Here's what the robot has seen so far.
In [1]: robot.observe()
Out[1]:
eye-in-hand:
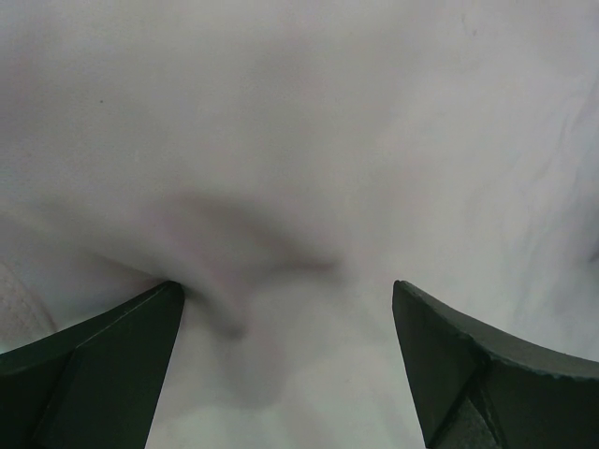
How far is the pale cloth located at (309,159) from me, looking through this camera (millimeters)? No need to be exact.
159 mm
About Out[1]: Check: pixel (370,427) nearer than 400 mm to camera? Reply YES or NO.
YES
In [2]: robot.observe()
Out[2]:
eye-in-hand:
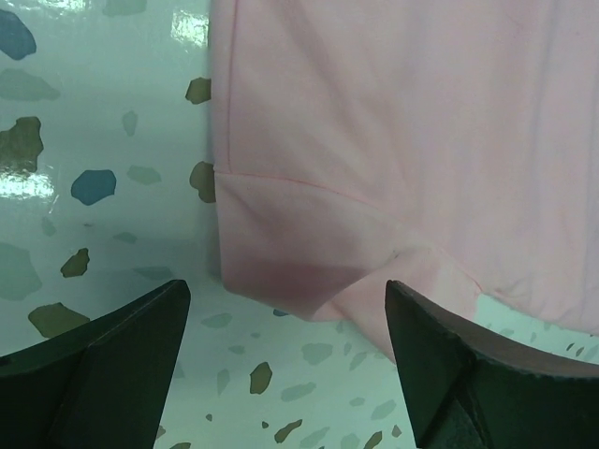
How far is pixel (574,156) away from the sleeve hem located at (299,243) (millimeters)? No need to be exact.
194 mm
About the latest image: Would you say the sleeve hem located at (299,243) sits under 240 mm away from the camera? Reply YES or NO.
YES
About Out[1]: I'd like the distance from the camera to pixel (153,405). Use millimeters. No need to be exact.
119 mm
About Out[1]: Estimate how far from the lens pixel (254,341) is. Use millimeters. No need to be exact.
174 mm
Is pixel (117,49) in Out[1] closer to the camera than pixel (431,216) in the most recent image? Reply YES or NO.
YES
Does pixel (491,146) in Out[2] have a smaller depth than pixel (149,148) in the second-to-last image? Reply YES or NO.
NO
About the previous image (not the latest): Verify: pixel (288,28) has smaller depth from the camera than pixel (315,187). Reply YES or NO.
YES
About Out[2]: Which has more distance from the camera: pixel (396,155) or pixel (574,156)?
pixel (574,156)
